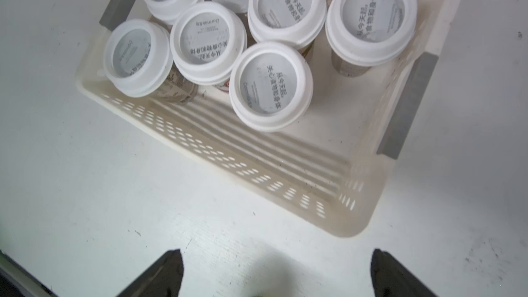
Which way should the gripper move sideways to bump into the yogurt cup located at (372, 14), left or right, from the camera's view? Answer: right
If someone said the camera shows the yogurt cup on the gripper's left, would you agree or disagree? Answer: disagree
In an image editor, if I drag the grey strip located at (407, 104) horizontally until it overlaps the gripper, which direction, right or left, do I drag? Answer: left
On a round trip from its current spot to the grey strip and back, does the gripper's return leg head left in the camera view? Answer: yes
